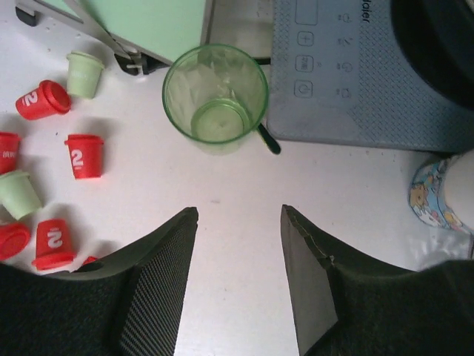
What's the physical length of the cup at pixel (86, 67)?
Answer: approx. 4.4 centimeters
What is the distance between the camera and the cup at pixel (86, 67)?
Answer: approx. 29.5 centimeters
